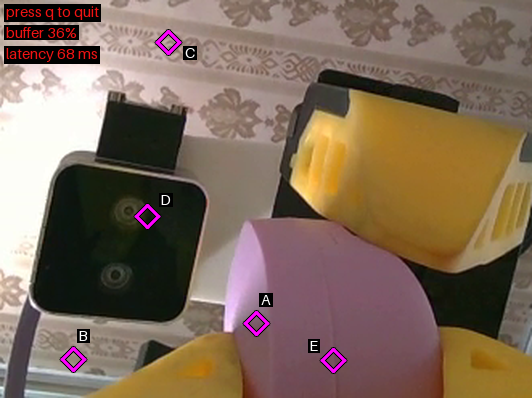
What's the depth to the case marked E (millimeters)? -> 81
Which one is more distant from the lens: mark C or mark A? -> mark C
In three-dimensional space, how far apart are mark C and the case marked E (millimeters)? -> 668
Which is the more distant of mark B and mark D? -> mark B
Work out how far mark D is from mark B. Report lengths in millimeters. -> 782
